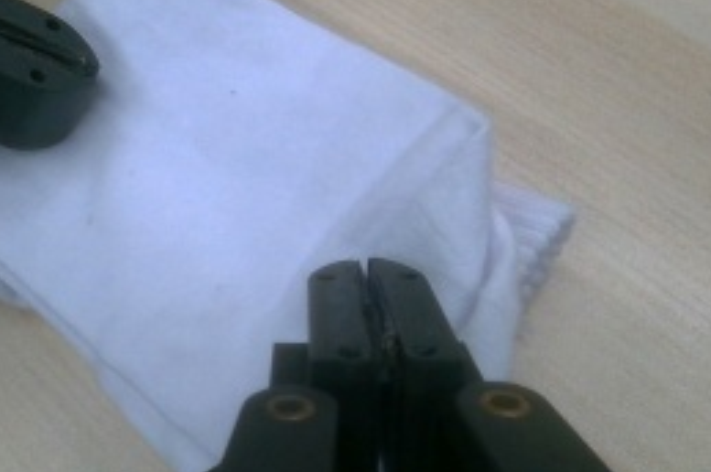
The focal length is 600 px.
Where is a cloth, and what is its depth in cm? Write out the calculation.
Location: (270, 157)
Edges: (102, 378), (361, 48)
Span in the image = √((361 - 102)² + (378 - 48)²) = 420 px
True span ≈ 8.0 cm
Distance = focal length · true span / span in the image = 600 · 8.0 / 420 = 11.4 cm
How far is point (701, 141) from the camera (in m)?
0.12
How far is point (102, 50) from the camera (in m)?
0.14
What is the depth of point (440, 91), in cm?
10.2
